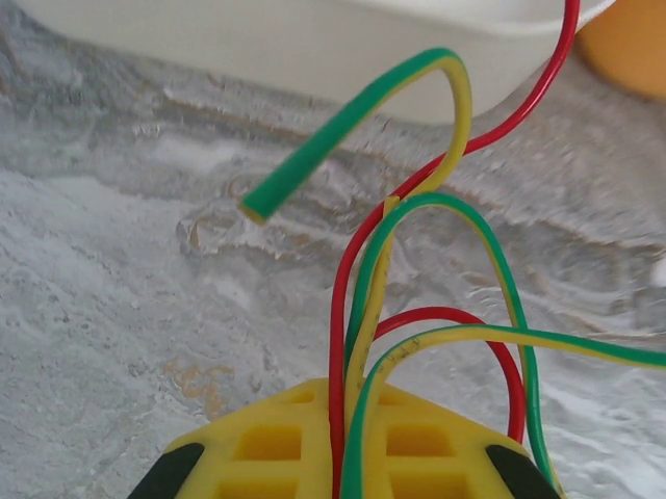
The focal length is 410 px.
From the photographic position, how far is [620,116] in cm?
20.2

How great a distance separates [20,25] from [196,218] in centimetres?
12.5

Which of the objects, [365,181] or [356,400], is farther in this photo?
[365,181]

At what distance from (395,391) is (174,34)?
5.86 inches

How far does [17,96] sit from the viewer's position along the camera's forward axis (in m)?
0.18

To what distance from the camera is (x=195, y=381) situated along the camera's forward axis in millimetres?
163

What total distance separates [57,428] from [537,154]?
23.7cm

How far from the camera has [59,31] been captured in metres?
0.17

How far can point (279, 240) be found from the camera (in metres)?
0.18

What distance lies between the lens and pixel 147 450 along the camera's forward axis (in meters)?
0.16

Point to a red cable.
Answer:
(338, 312)

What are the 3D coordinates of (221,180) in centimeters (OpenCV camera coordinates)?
(-5.2, -3.1, 18.0)

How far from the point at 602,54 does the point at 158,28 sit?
194 mm

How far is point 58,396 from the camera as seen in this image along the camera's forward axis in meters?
0.16

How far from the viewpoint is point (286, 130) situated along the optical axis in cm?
18.7

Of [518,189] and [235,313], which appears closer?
[235,313]

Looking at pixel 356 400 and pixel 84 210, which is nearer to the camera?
pixel 356 400

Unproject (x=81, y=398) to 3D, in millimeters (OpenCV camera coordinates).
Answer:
(-100, 58, 158)
